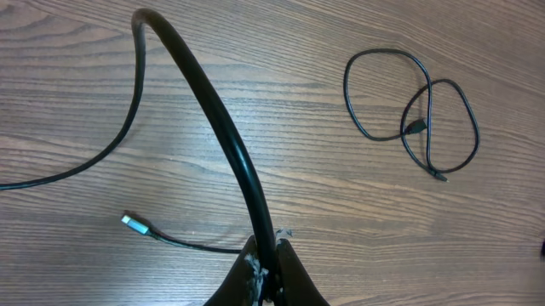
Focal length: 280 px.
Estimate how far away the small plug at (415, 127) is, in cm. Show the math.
True span ≈ 3.7 cm
Edges: (404, 133), (425, 122)
Apparent span = √((425 − 404)² + (133 − 122)²) = 24 px
Depth = focal length × true span / apparent span = 280 × 3.7 / 24 = 43.2 cm
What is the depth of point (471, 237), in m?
0.46
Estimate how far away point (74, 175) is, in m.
0.28
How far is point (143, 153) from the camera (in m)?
0.30
